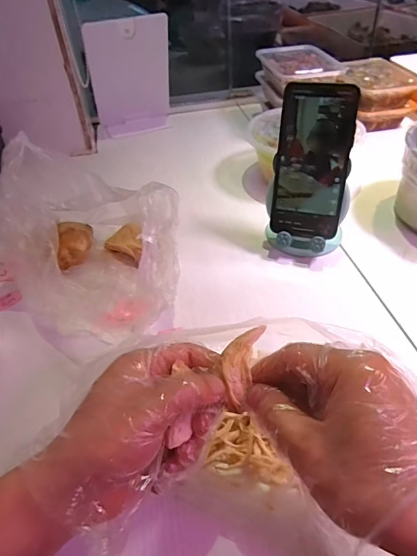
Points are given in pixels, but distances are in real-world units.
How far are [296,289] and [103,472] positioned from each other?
301 mm

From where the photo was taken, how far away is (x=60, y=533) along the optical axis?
0.232m

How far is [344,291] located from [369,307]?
1.30 inches

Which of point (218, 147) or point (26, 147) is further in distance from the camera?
point (218, 147)

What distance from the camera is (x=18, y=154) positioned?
436 mm

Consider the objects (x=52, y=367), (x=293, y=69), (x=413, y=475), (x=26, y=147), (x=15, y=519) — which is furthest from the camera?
(x=293, y=69)

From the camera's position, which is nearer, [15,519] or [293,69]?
[15,519]

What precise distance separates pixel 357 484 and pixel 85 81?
0.816 m

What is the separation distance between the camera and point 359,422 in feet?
0.639

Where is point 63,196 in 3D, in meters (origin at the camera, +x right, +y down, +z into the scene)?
(-0.175, -0.098, 0.489)

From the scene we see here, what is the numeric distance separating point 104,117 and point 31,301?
0.510 m

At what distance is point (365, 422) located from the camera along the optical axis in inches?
7.62

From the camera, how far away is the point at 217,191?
629 mm

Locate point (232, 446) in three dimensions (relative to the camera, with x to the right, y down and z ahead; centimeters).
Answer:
(1.9, 13.5, 32.6)

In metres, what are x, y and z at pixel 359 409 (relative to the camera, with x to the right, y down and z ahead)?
(0.073, 0.064, 0.197)

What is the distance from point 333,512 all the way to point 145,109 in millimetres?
818

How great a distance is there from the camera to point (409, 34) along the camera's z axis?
44.87 inches

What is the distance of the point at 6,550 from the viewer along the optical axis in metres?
0.219

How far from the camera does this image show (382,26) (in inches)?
46.24

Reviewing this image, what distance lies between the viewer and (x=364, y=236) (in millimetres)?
527

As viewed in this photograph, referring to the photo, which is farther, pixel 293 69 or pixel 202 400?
pixel 293 69

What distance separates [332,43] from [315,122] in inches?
29.79

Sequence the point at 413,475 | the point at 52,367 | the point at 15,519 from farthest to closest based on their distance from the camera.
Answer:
the point at 52,367 → the point at 15,519 → the point at 413,475
